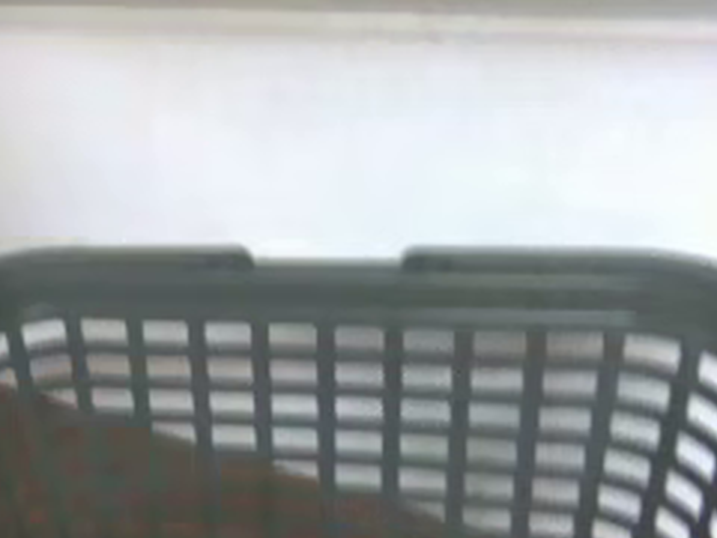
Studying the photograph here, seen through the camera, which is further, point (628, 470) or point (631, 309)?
point (628, 470)

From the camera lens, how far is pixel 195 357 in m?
0.549

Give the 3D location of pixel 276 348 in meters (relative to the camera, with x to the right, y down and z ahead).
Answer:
(-0.047, 0.044, 0.547)

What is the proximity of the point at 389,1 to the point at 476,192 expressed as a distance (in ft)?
0.428

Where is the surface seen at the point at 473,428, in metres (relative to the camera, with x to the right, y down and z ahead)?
(0.060, 0.088, 0.561)

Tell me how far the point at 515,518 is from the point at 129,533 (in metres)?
0.231

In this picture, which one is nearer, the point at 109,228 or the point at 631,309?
the point at 631,309

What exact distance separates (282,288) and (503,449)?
166 mm

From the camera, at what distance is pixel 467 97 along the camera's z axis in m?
0.618

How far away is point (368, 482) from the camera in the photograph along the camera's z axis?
603 millimetres

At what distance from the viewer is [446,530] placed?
591mm

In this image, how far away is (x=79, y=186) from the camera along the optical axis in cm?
76.3

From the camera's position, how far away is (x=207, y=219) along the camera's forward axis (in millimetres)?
730

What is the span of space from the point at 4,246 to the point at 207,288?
0.379m

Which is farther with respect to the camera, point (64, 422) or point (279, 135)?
point (279, 135)

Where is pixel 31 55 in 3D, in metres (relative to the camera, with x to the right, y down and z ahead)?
(-0.251, -0.167, 0.722)

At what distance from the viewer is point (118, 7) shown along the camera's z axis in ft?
2.234

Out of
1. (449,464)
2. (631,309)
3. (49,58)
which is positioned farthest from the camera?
(49,58)

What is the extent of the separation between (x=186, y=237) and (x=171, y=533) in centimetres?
24.1

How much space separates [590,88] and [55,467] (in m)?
0.381

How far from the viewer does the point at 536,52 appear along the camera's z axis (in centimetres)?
59.3

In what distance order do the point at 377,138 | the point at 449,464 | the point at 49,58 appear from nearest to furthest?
the point at 449,464 → the point at 377,138 → the point at 49,58

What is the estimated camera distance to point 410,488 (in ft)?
1.929
